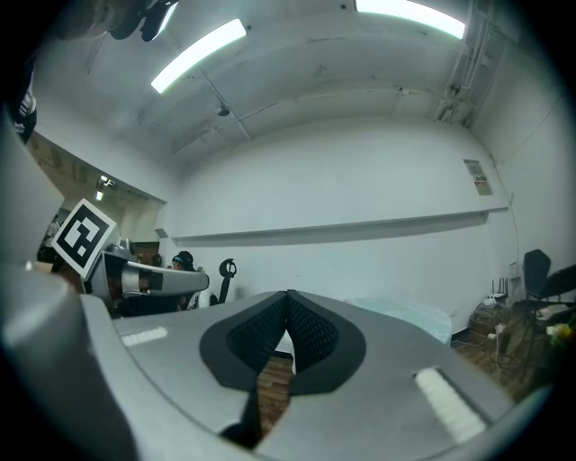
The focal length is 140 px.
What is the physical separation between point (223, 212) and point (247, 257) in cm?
70.6

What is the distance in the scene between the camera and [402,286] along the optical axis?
1.065 m

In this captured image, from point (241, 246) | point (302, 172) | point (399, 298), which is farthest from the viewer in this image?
point (241, 246)

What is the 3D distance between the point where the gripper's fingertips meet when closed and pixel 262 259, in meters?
1.550

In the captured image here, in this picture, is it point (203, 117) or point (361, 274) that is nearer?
point (361, 274)

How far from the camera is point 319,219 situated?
4.433 ft

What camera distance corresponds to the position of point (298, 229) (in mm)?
1460

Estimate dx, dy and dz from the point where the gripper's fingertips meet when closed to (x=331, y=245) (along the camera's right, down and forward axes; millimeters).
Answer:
(465, 137, 1290)

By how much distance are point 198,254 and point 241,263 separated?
2.830ft

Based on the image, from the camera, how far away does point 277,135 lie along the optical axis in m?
1.823

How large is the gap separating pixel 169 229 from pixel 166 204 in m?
0.459

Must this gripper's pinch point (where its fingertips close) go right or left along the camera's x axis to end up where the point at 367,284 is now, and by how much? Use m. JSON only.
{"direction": "right", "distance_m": 0.797}

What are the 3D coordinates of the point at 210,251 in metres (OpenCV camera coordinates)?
(-1.167, 0.362, 1.851)

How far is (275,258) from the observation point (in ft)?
5.063

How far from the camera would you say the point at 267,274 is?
152.7 centimetres

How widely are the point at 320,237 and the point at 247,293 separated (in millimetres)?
1102

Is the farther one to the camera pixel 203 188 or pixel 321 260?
pixel 203 188

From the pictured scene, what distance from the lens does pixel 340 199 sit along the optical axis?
1.337 metres

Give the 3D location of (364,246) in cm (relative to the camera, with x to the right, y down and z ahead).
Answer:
(79.1, 19.5, 129.1)

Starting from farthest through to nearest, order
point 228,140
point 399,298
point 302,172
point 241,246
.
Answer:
point 228,140 > point 241,246 > point 302,172 > point 399,298

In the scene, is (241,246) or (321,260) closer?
(321,260)

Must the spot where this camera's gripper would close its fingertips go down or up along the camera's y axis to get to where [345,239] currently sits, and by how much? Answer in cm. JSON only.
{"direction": "down", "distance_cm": 8.0}

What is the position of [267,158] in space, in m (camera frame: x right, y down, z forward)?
(-0.287, -0.965, 1.759)

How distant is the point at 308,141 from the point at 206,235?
192.0 centimetres

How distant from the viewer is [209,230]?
1757 millimetres

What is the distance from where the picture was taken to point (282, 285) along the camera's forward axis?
1441mm

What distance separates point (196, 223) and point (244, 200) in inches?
36.25
